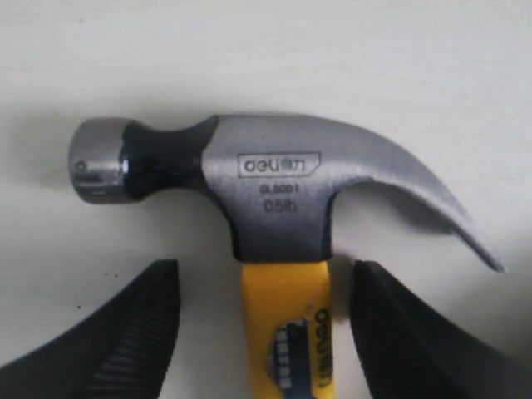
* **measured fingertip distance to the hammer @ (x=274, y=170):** 4.3 cm
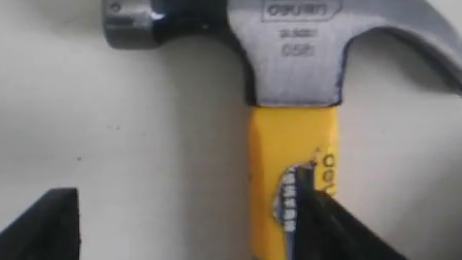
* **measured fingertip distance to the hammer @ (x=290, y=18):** 5.6 cm
